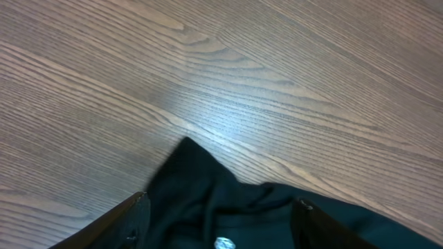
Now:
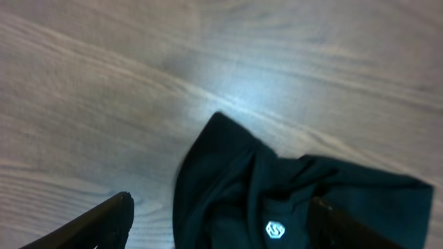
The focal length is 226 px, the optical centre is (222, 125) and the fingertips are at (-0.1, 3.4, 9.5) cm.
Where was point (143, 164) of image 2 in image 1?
[120, 188]
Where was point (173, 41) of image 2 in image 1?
[160, 77]
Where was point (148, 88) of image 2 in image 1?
[133, 117]
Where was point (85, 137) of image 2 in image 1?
[68, 161]
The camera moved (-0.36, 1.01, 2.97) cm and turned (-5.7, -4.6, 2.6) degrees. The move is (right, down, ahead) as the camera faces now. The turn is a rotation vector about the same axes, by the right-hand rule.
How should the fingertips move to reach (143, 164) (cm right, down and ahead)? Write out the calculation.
Match in image 1: (120, 188)
Lens distortion: small
Corrected for the turn = (120, 188) rotated by (5.7, 4.6, -2.6) degrees = (145, 167)
Disparity in y = 167 - 164 = 3 px, too small to triangulate
Depth ≈ 28.7 cm
Right of the camera ≈ -10.0 cm
Down from the camera ≈ 5.1 cm
From the fingertips = (right, down, depth) - fingertips = (-10.0, 5.1, 28.7) - (-0.1, 3.4, 9.5) = (-9.9, 1.7, 19.2) cm
Between the fingers? no
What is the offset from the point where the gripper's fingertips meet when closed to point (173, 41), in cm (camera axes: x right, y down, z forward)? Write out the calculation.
Match in image 1: (160, 77)
Lens distortion: small
Corrected for the turn = (160, 77) rotated by (5.7, 4.6, -2.6) degrees = (175, 57)
Disparity in y = 57 - 41 = 16 px
Pixels from centre = 57 - 125 = -68 px
Depth = (focal length * move down - pixels from centre * move ahead) / disparity = (226 * 1.01 - (-68) * 2.97) / 16 = (228.26 - (-201.96)) / 16 = 430.22 / 16 = 26.9 cm
Right of the camera = (x - centre x) * depth / focal length = (173 - 222) * 26.9 / 226 = -5.8 cm
Down from the camera = (y - centre y) * depth / focal length = (41 - 125) * 26.9 / 226 = -10.0 cm
From the fingertips = (right, down, depth) - fingertips = (-5.8, -10.0, 26.9) - (-0.1, 3.4, 9.5) = (-5.7, -13.4, 17.4) cm
Between the fingers? no
